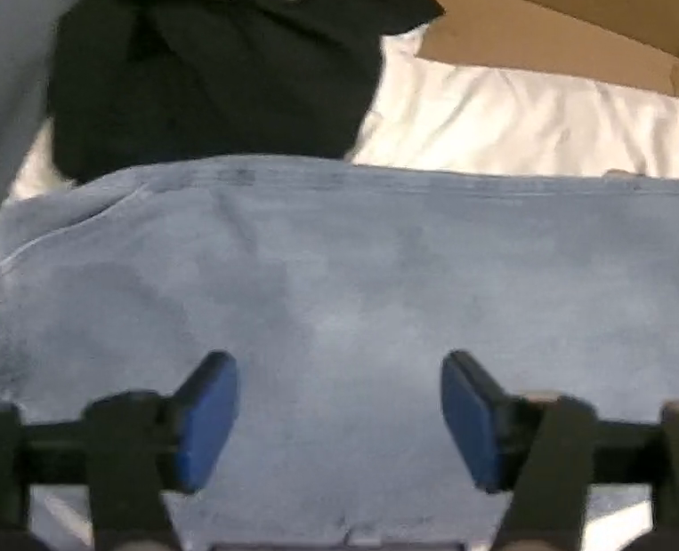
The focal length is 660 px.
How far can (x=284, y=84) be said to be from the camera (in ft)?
1.516

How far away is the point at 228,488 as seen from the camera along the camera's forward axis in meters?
0.402

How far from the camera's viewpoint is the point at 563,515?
0.067 metres

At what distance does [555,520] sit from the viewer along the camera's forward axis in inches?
2.59

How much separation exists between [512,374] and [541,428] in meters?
0.366

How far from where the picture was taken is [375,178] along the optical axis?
1.598ft

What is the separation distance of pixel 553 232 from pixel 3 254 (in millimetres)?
409

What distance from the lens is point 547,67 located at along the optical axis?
583mm

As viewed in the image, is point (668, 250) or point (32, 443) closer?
point (32, 443)

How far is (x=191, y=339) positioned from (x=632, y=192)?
0.357m

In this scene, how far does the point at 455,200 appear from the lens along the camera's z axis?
495mm

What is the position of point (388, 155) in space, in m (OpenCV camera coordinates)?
(0.039, -0.095, 0.521)

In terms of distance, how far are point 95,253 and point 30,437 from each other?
0.395 metres

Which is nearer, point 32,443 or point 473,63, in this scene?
point 32,443

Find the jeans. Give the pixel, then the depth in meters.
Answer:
[433,288], 0.466 meters

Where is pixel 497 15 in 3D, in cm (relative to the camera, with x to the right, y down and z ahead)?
(15.9, -25.9, 61.6)

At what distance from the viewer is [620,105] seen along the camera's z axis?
1.788ft

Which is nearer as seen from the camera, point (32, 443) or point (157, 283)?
point (32, 443)
